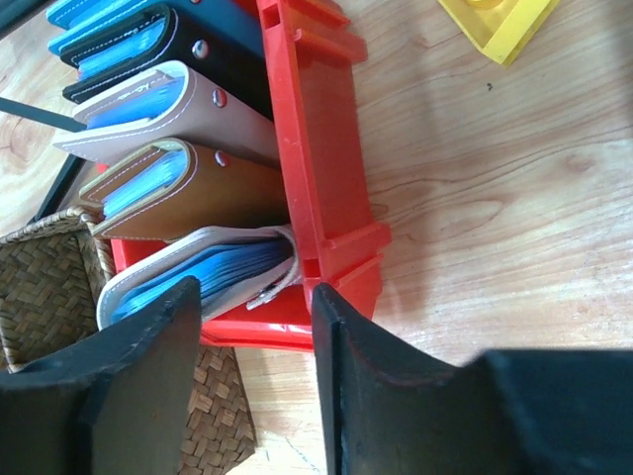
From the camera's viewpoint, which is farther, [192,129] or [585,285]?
[585,285]

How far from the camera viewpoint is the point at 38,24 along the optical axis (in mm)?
330

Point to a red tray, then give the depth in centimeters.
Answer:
(322, 148), 16.8 centimeters

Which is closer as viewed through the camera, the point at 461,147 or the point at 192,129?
the point at 192,129

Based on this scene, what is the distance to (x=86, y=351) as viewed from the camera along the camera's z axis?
0.085 metres

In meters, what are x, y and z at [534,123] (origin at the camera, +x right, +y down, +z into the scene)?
(0.089, -0.047, 0.183)

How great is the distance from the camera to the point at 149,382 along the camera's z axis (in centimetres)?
9.1

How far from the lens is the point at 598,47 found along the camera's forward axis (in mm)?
169

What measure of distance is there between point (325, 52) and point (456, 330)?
5.56 inches

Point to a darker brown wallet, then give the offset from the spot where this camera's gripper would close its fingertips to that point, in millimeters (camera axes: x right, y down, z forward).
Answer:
(203,188), offset (-19, -35, 2)

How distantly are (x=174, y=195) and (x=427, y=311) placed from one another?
137mm

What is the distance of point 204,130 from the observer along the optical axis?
0.485 feet

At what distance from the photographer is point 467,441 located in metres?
0.042

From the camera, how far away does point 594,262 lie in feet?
0.597

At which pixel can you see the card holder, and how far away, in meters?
(155,272), 0.154 meters

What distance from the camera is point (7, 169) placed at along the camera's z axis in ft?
1.291

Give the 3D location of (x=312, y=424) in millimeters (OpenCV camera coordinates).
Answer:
(-3, 116, 265)

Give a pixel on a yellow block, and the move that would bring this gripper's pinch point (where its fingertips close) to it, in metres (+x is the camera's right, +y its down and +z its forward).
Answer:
[500, 20], offset (0.093, -0.102, 0.025)

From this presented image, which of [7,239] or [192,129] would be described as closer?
[192,129]

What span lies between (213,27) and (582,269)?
6.86 inches

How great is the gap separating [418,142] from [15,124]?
379 millimetres
